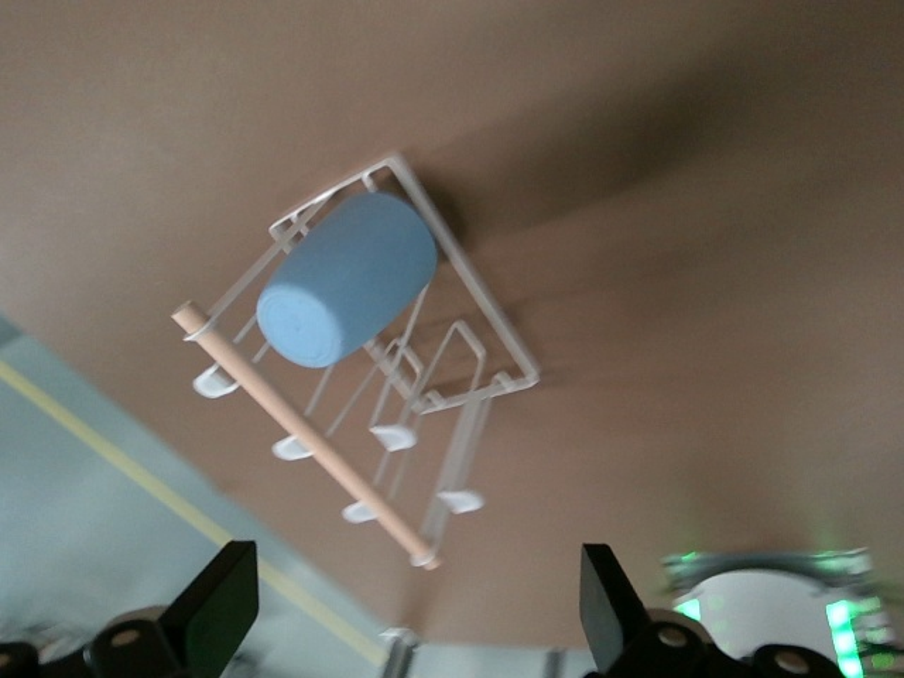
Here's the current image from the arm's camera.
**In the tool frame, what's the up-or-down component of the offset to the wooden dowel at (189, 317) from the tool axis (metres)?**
Up by 0.066 metres

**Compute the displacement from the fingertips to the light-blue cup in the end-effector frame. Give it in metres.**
Left by 0.044 metres, up by 0.095 metres and forward by 0.157 metres

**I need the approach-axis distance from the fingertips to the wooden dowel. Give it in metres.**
0.124 metres

